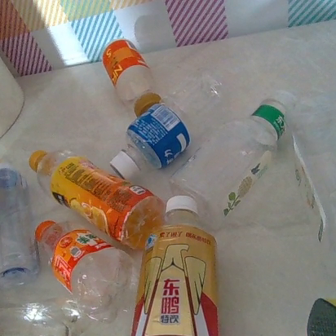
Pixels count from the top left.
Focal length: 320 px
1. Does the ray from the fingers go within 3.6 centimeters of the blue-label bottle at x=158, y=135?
Yep
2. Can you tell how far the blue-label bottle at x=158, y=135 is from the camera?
35.2 centimeters
